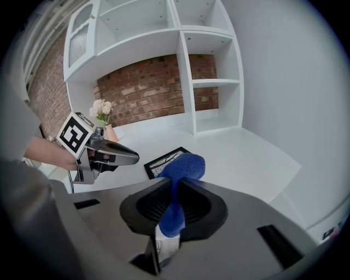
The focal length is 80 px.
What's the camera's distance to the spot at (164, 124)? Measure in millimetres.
612 mm.
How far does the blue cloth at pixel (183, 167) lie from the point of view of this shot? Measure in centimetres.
10.9 cm.
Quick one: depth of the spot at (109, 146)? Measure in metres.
0.188 m.
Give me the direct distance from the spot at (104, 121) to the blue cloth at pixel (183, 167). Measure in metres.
0.548 m.
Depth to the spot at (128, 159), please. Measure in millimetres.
181 mm.
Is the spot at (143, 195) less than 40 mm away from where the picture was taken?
No.
